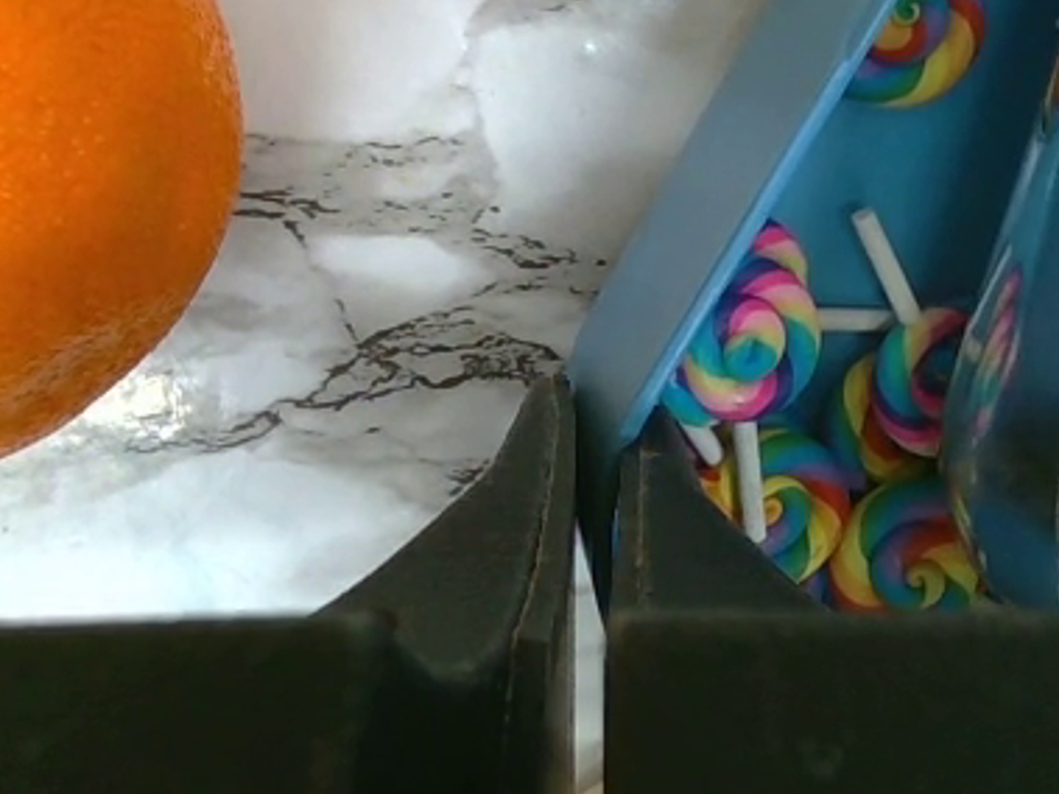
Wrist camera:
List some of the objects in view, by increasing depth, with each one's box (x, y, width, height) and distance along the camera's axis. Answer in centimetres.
rainbow lollipop: [659, 221, 162, 319]; 14.7 cm
rainbow lollipop: [830, 475, 154, 134]; 15.8 cm
rainbow lollipop: [701, 425, 151, 162]; 15.9 cm
rainbow lollipop: [872, 308, 95, 151]; 16.0 cm
rainbow lollipop: [824, 352, 104, 140]; 16.3 cm

